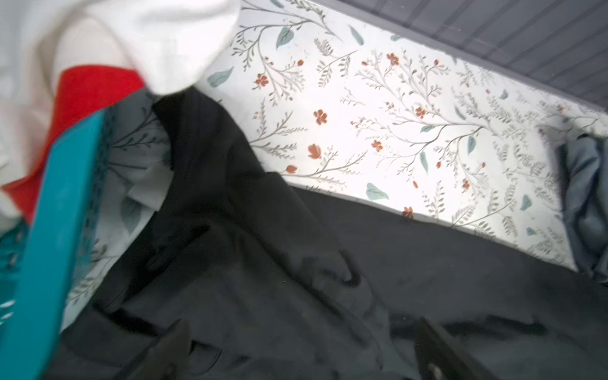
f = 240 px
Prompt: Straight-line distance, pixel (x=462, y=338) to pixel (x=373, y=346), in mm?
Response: 111

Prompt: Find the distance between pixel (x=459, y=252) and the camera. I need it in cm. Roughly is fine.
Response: 27

